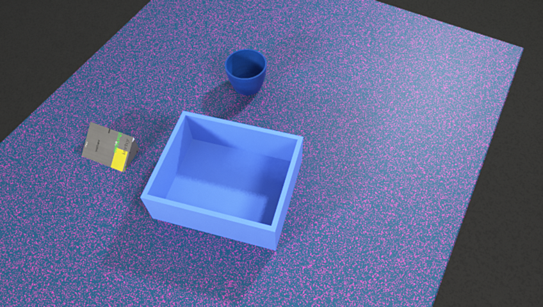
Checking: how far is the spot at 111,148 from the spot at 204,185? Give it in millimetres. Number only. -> 168
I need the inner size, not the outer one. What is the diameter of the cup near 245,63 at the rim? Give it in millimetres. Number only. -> 68
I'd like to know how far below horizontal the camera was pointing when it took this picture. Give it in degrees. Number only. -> 57
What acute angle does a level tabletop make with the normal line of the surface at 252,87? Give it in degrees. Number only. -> 13
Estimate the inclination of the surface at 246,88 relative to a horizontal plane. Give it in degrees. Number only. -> 78
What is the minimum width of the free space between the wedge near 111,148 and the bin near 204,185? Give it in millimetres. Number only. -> 73
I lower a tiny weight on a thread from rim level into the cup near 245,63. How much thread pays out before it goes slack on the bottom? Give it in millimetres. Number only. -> 49
